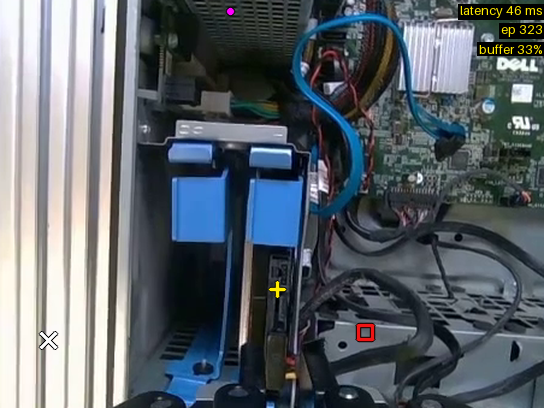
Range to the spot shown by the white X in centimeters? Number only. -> 34.7
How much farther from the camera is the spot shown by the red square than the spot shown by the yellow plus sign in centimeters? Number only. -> 5.6
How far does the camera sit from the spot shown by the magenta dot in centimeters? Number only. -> 20.7
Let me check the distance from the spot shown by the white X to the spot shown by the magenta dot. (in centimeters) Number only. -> 27.7
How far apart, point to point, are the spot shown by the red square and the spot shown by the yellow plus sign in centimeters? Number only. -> 8.0
